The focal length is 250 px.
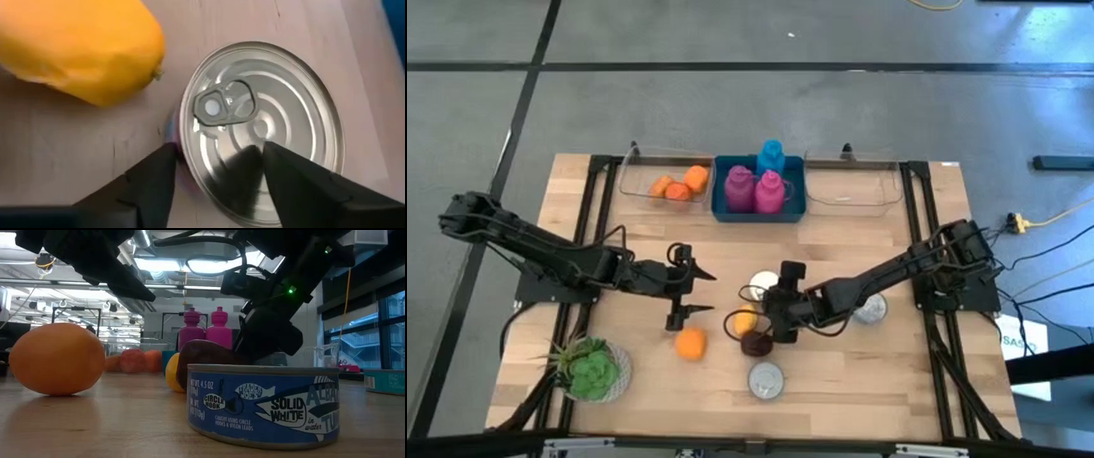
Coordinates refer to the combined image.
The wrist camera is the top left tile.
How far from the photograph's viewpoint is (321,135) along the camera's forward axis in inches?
4.72

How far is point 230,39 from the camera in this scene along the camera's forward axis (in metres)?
0.168

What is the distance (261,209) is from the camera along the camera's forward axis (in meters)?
0.104

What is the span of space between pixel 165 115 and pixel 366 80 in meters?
0.178

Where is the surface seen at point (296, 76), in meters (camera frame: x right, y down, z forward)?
(0.045, -0.018, 0.118)

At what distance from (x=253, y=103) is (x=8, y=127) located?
11.2 centimetres

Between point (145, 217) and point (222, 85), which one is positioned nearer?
point (145, 217)

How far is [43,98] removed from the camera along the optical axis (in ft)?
0.393

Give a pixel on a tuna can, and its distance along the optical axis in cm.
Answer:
(262, 131), 11.1 cm

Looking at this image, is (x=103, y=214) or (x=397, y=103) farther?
(x=397, y=103)

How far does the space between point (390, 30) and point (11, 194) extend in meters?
0.317

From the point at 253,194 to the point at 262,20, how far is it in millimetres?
131

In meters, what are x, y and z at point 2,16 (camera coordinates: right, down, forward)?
(-0.067, -0.033, 0.081)

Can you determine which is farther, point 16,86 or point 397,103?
point 397,103

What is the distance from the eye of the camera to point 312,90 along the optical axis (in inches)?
4.74

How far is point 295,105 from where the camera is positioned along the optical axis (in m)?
0.118

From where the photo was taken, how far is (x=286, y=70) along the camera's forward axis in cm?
11.7

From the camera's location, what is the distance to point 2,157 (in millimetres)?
109
